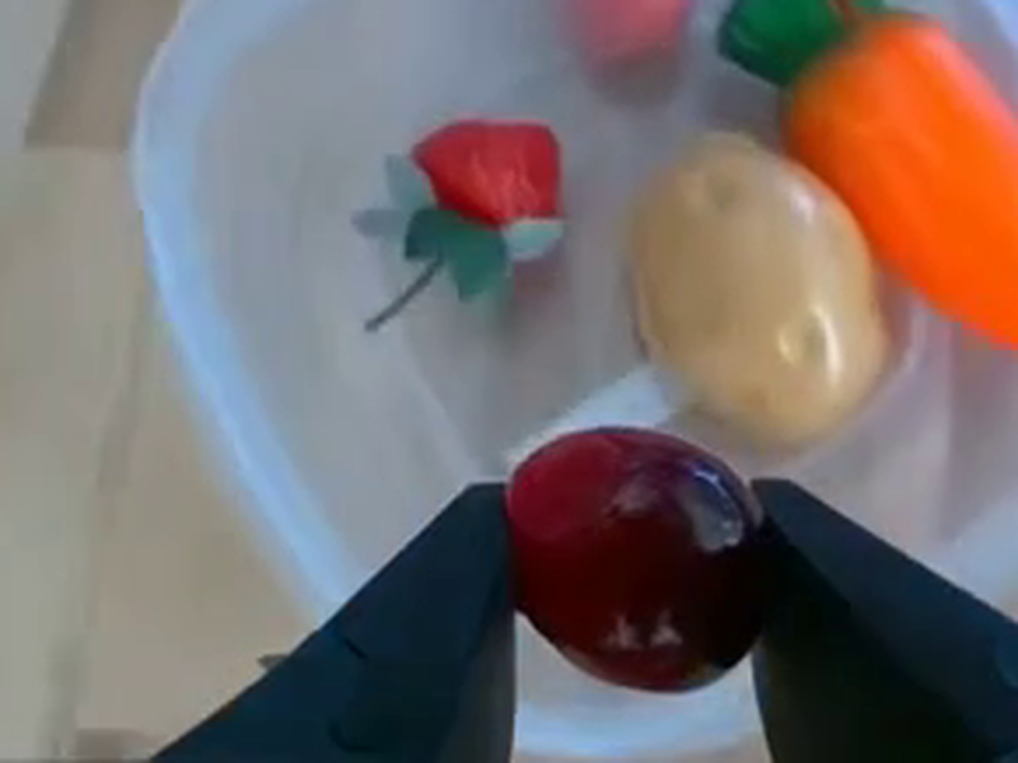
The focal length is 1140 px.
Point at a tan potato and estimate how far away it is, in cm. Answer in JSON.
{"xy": [753, 281], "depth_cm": 19.5}
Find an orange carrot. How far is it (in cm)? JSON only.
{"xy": [932, 180], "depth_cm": 19.5}
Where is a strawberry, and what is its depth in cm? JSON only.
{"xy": [488, 180], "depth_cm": 22.0}
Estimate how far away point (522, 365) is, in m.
0.233
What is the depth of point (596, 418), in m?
0.228
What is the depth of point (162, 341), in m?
0.239
